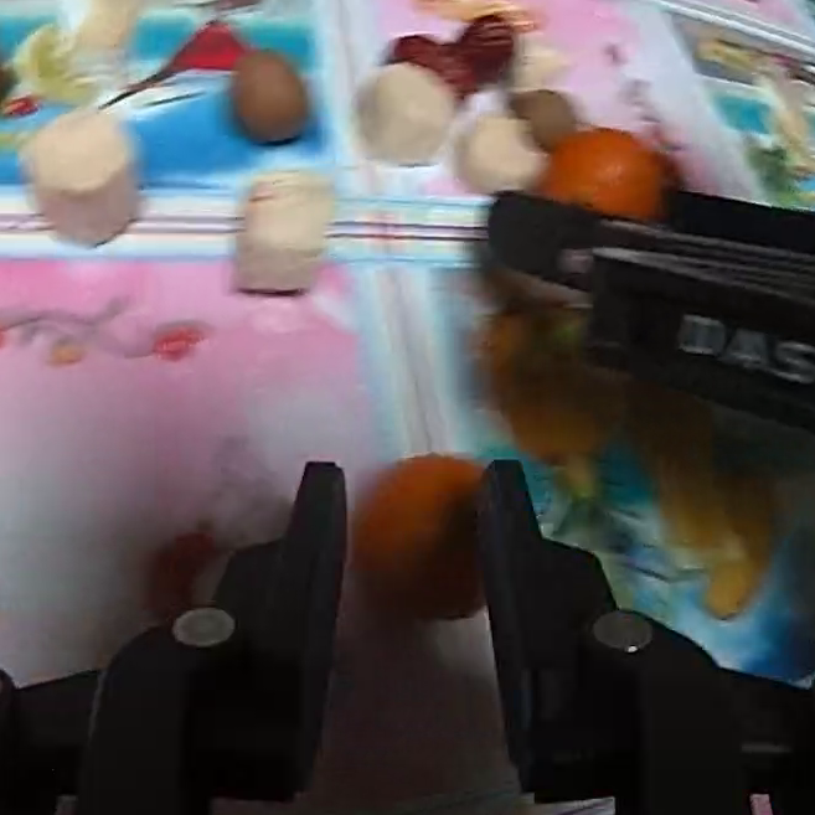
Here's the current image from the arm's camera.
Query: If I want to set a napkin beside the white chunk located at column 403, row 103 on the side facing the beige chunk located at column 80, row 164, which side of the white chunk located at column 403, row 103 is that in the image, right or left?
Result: Left.
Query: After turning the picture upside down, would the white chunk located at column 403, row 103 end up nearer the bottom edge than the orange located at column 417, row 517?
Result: Yes.
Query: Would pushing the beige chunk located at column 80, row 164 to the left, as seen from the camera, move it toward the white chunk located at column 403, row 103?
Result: No.
